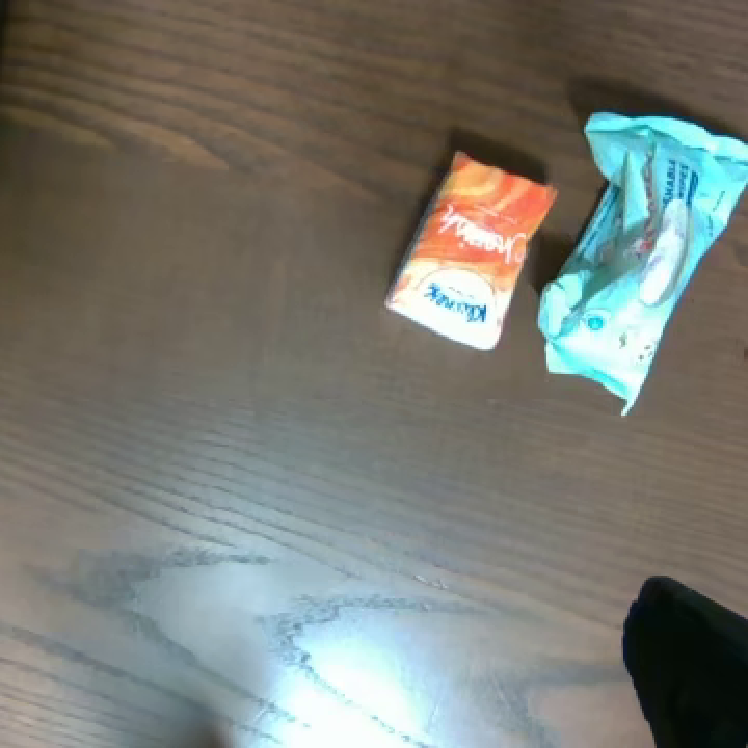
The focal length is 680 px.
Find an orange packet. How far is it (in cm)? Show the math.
Pixel: (453, 287)
Endpoints: (438, 331), (502, 171)
Size in the image = sqrt((502 - 438)**2 + (331 - 171)**2) = 172 px
Actual size ~ 7.3 cm
Depth = focal length * actual size / size in the image = 680 * 7.3 / 172 = 28.9 cm
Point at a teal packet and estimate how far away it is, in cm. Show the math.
Pixel: (680, 169)
Endpoints: (550, 371), (688, 124)
Size in the image = sqrt((688 - 550)**2 + (371 - 124)**2) = 283 px
Actual size ~ 11.7 cm
Depth = focal length * actual size / size in the image = 680 * 11.7 / 283 = 28.1 cm
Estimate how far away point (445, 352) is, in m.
0.321
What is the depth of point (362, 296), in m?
0.324
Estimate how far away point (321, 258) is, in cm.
32.5
